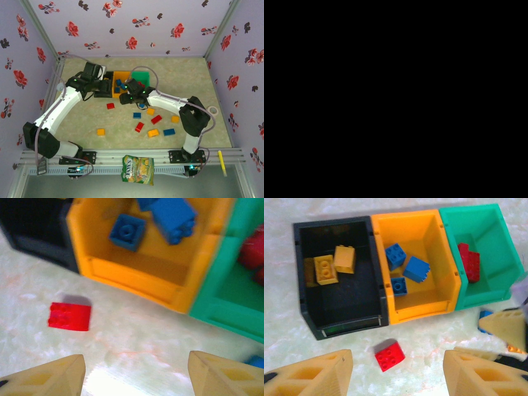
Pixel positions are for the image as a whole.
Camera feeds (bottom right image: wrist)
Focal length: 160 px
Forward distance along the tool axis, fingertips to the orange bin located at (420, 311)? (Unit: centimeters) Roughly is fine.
16 cm

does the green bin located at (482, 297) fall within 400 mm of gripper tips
yes

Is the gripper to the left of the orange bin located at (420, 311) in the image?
yes

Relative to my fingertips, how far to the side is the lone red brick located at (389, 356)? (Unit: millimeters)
left 15 mm

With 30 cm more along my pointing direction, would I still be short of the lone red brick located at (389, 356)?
no

